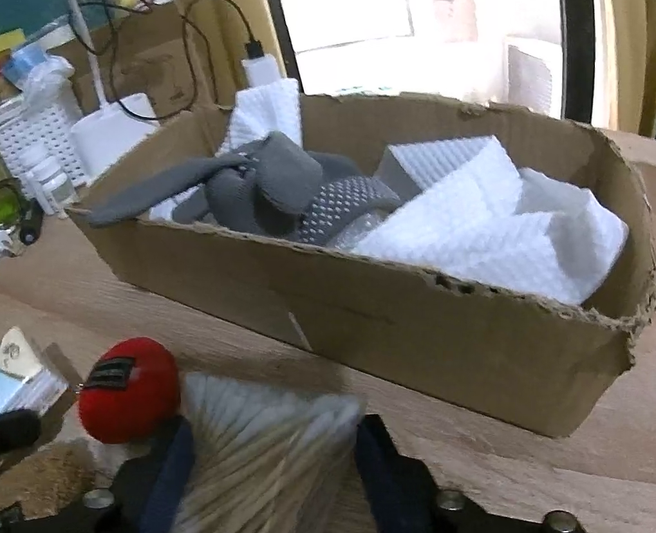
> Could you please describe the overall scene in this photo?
An open box sits on a wooden surface, holding a grey fabric item and some white textured sheets. In front of it, gripper jaws are around a bundle of pale strands, with a round red object beside them. Cables, a white basket and small bottles can be seen in the background on the left.
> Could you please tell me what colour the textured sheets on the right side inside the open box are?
White.
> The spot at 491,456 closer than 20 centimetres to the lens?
yep
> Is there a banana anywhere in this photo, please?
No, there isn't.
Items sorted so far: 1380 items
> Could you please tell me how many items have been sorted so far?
So far, 1380 items have been sorted.
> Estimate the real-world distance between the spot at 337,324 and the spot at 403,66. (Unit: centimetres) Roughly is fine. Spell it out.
two hundred thirty-seven centimetres
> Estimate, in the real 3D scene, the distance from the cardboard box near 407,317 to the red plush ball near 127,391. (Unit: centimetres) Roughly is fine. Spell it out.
eleven centimetres
